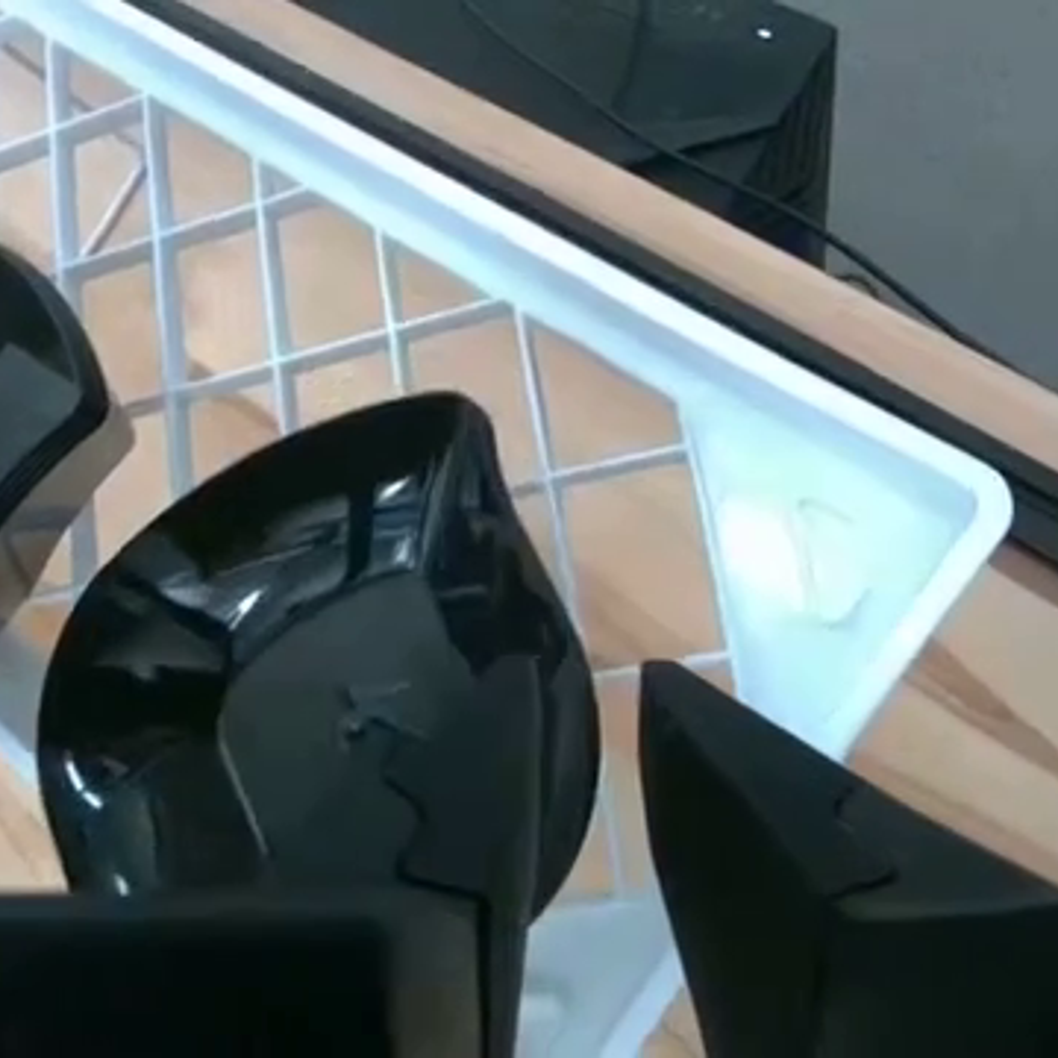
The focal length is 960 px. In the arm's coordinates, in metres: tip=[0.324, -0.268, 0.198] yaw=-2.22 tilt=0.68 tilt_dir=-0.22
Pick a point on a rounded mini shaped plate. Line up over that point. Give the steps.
Rounded mini shaped plate: at (336, 721)
Going straight down, the gripper lands at: (740, 743)
Gap right in the picture ≈ -0.043 m
Gap up in the picture ≈ -0.001 m
Picture right, in the arm's axes = (cos(yaw), sin(yaw)) = (cos(-2.22), sin(-2.22)) = (-0.605, -0.797)
Picture up, in the arm's axes = (-sin(yaw), cos(yaw)) = (0.797, -0.605)
Move = gap right × picture right + gap up × picture up = -0.043 × (-0.605, -0.797) + (-0.001) × (0.797, -0.605) = (0.025, 0.035) m
Target = tip + move = (0.324, -0.268) + (0.025, 0.035) = (0.349, -0.233) m
Length of the move = √(0.025² + 0.035²) = 0.043 m
Lined up before moving (within 0.02 m)? 0.043 ≥ 0.02, so no
